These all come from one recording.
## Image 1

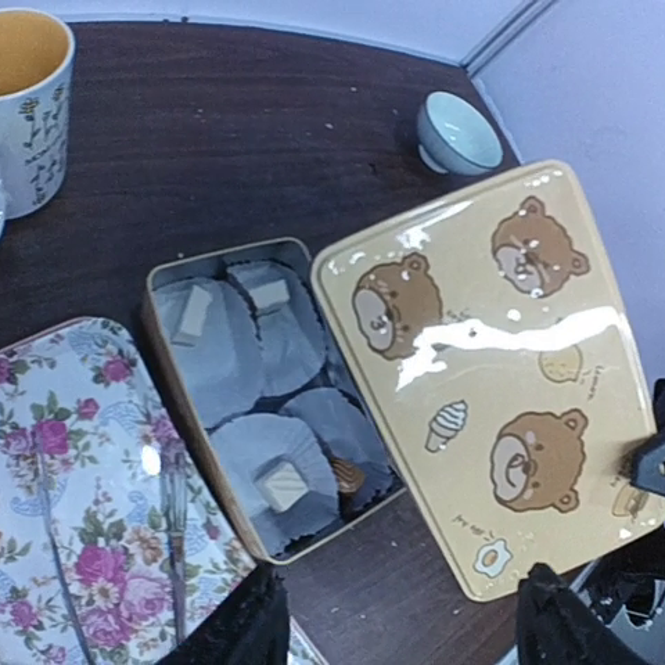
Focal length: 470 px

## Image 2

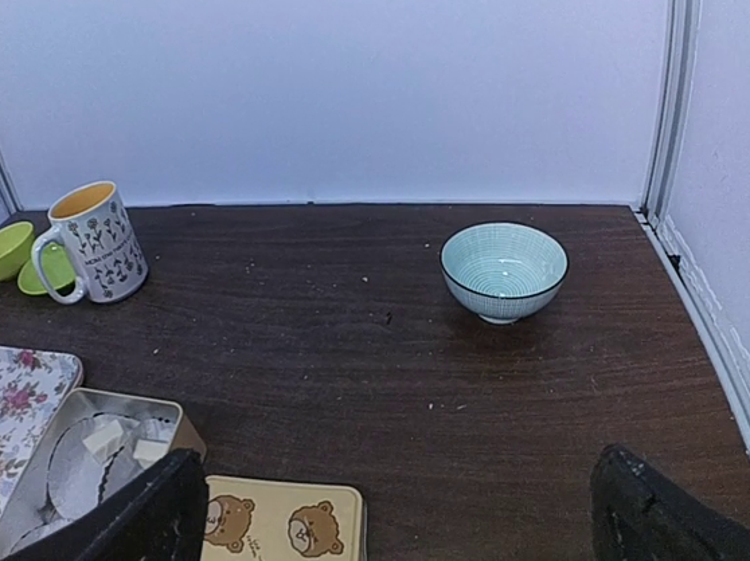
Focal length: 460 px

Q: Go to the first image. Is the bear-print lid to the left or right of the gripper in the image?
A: Right
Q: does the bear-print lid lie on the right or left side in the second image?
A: Left
